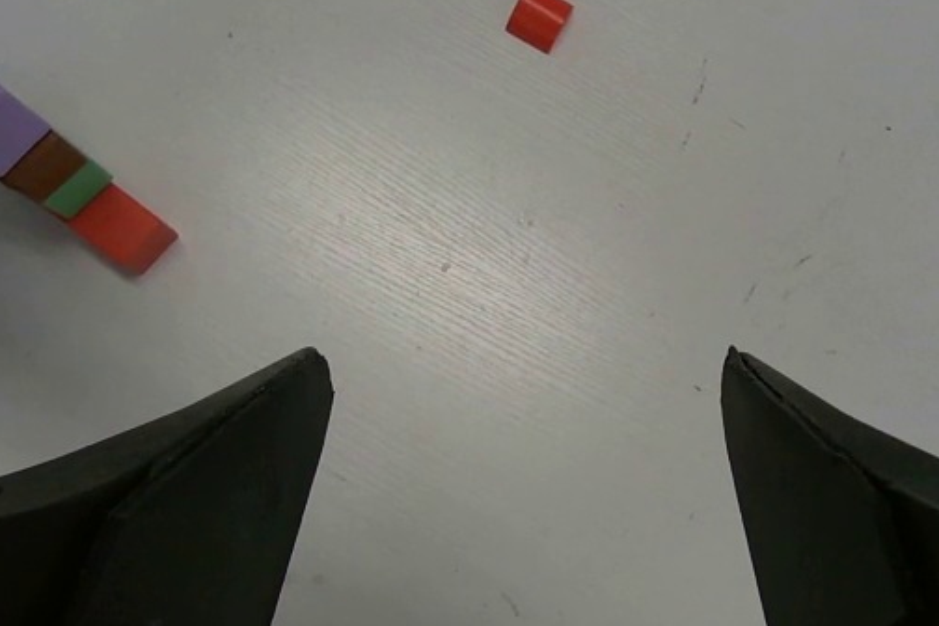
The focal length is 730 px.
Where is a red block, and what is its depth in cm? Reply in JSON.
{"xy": [114, 222], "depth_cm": 36.6}
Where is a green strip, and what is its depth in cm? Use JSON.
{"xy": [84, 185], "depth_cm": 35.2}
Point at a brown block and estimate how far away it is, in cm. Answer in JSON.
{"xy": [43, 170], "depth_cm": 31.9}
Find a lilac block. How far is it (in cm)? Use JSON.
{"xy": [2, 129], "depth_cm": 29.5}
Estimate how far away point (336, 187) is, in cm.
41.8
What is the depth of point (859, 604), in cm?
8.3
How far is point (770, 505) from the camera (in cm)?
11.7
